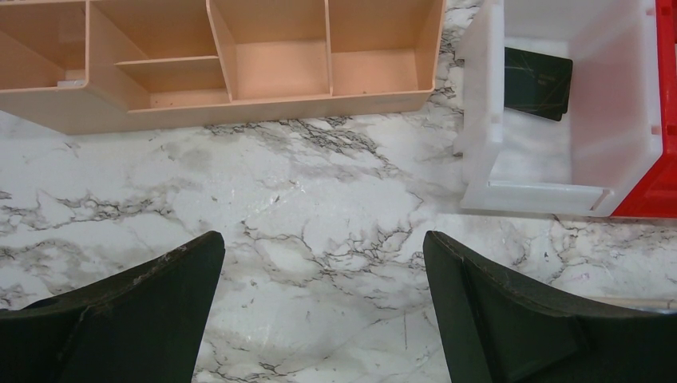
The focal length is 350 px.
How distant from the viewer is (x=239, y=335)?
0.289m

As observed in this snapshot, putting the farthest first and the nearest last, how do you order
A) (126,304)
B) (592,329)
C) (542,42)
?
1. (542,42)
2. (126,304)
3. (592,329)

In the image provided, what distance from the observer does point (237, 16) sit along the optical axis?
0.844 feet

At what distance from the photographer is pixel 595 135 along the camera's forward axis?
0.932 feet

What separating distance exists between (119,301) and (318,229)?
22.6cm

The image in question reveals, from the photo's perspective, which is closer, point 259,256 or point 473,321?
point 473,321

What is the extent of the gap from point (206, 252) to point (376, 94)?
0.196 meters

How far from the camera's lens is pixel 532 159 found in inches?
12.23

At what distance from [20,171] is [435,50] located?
369 millimetres

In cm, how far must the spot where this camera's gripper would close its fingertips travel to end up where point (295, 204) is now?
15.8

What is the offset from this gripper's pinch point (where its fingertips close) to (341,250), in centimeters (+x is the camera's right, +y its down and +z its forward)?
(0.7, 2.8, 15.0)

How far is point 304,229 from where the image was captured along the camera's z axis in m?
0.301

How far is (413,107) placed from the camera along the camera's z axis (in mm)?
306

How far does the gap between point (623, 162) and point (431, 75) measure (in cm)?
15.6

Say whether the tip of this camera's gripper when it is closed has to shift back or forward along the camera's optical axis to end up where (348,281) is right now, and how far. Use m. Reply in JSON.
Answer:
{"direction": "forward", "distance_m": 0.147}

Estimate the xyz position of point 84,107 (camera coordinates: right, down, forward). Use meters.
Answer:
(-0.189, -0.065, 0.251)

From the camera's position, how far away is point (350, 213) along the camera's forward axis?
30.3 cm

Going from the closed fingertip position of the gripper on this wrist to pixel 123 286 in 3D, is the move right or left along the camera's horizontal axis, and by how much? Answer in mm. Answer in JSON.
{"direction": "left", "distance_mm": 47}

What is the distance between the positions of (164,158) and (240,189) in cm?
7.4

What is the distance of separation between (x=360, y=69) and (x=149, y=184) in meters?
0.216

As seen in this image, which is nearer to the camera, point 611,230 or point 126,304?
point 126,304

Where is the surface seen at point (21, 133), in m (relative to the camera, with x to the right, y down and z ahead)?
(-0.287, -0.056, 0.307)

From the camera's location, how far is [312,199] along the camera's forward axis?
11.97 inches

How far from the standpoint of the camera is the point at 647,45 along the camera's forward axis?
0.801 ft

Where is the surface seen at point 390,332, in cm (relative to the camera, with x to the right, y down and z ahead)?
(4.1, 11.5, 29.1)

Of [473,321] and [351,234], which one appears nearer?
[473,321]

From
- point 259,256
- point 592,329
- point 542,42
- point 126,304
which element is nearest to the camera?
point 592,329
